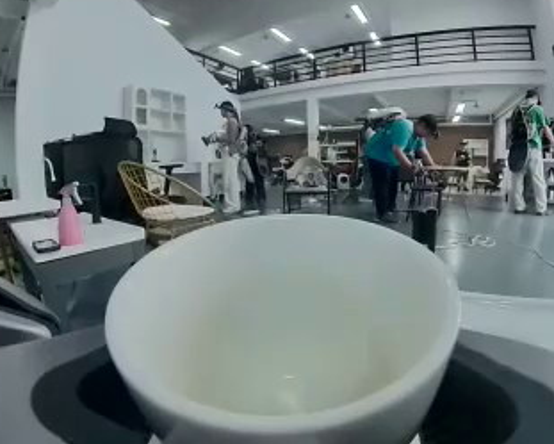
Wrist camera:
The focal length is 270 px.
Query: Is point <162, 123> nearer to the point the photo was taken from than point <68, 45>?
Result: No.
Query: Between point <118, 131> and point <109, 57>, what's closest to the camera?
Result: point <118, 131>
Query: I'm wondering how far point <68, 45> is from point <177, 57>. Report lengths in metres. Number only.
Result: 1.97
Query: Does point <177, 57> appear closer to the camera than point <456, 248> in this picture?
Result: No.
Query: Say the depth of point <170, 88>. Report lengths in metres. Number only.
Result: 4.00
